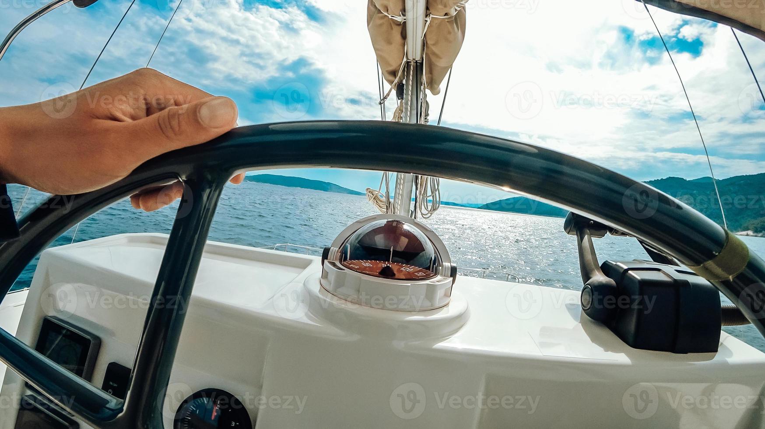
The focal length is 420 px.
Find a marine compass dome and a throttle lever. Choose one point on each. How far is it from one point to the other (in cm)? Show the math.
Marine compass dome: at (388, 265), depth ≈ 56.0 cm
Throttle lever: at (592, 269), depth ≈ 60.5 cm
Difference in the image plane ≈ 29.1 cm
Depth difference = 60.5 − 56.0 = 4.5 cm
Straight-line distance = √(difference in the image plane² + depth difference²) = √(29.1² + 4.5²) = 29.4 cm
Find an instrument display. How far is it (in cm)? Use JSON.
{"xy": [69, 346], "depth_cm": 53.1}
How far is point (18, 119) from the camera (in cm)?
30.3
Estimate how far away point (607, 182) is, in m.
0.22
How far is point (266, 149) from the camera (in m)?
0.24
